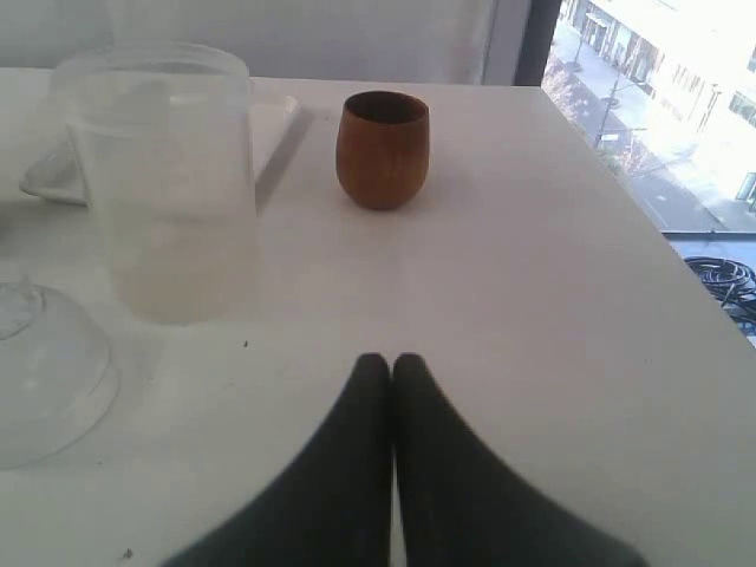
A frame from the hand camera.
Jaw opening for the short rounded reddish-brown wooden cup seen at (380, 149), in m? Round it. Approximately 0.07 m
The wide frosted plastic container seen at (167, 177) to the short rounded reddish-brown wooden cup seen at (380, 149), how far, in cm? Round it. Approximately 18 cm
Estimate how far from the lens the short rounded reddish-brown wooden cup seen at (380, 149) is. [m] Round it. Approximately 0.42 m
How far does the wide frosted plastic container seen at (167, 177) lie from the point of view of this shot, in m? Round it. Approximately 0.28 m
